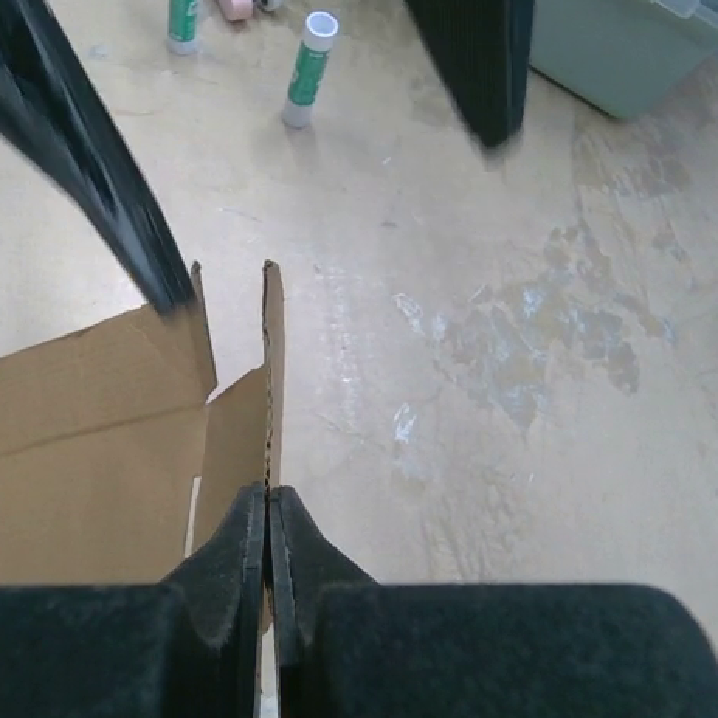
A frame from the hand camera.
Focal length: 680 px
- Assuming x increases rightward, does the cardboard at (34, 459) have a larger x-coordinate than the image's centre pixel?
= no
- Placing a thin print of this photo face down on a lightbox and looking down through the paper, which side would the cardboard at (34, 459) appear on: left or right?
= right
